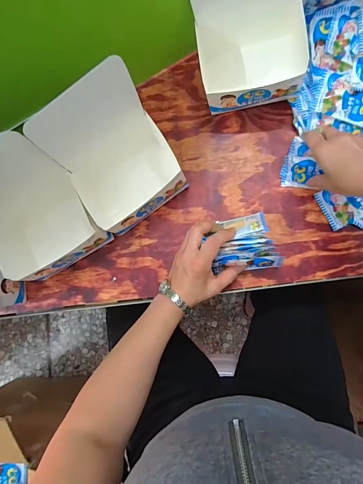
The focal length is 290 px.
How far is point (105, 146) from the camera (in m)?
0.349
